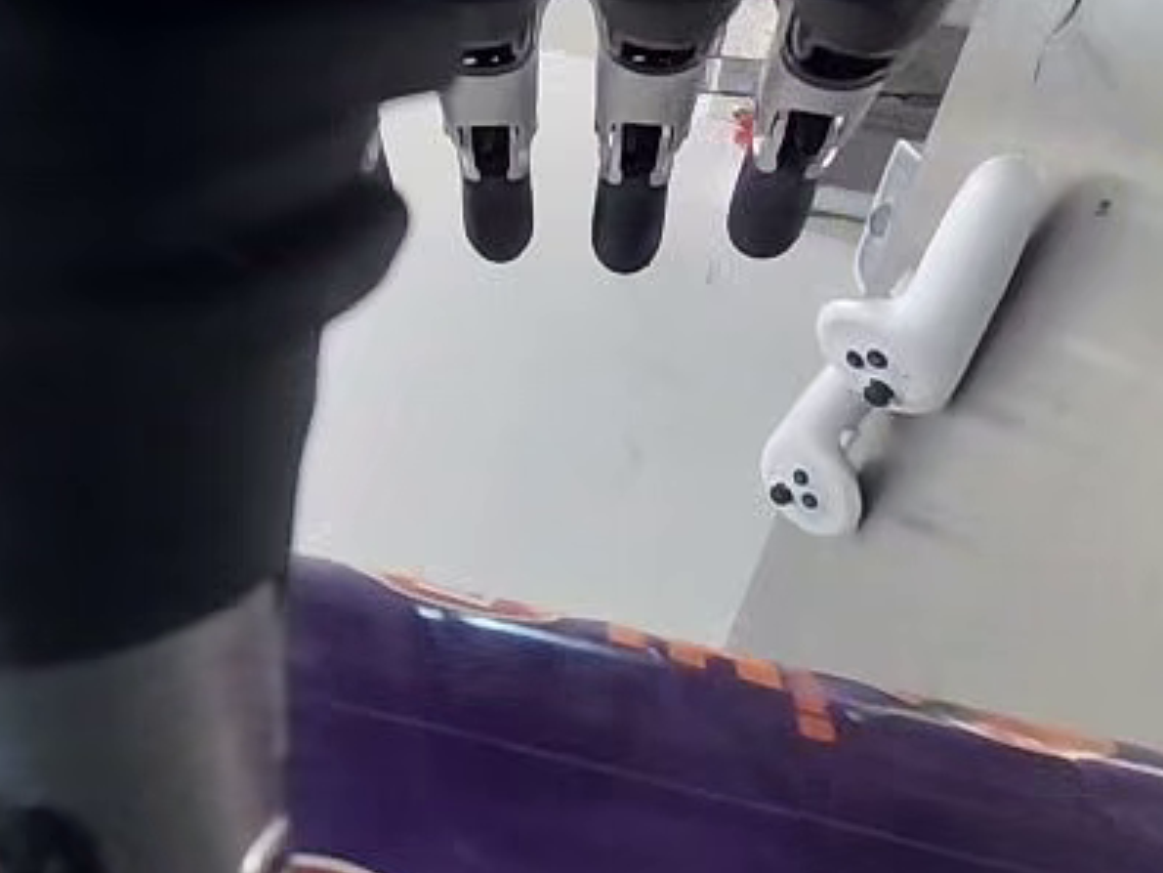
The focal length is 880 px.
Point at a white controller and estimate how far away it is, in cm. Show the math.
Position in the image: (900, 350)
Edges: (851, 386), (1042, 213)
Apparent size = √((1042 - 851)² + (386 - 213)²) = 258 px
Physical size ≈ 12.5 cm
Depth = focal length · physical size / apparent size = 880 · 12.5 / 258 = 42.6 cm
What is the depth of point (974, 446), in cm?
44.5
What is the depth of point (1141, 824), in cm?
11.7
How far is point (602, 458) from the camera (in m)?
0.84
